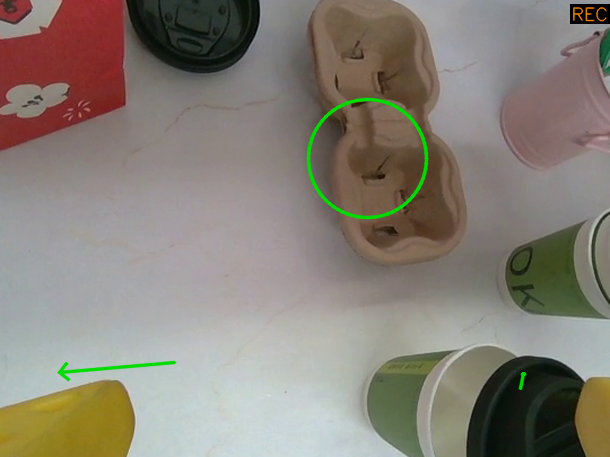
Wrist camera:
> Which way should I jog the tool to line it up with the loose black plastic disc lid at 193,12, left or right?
left
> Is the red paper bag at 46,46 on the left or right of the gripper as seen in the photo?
left
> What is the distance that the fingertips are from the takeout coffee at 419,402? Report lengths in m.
0.173 m
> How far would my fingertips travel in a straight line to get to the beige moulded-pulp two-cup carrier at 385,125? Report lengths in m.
0.270 m
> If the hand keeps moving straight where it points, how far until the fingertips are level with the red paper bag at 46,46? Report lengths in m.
0.162 m
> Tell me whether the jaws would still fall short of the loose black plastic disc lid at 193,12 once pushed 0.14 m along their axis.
yes
